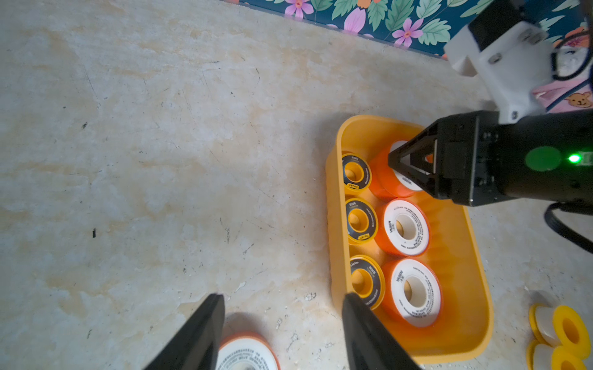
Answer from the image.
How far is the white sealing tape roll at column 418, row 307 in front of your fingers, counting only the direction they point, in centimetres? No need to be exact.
9
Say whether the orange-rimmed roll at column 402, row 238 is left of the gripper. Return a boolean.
False
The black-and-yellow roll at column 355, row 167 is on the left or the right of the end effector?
right
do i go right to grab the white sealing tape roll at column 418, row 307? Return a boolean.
True
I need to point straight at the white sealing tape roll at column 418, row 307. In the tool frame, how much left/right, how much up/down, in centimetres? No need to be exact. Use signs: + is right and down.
15, 14
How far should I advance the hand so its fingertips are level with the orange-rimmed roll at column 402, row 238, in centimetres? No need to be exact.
14
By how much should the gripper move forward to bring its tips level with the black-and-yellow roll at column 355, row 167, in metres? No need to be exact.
0.21
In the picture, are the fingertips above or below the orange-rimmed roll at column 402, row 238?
Below
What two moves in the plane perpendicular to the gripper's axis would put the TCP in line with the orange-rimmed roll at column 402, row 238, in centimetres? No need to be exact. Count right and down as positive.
14, 8
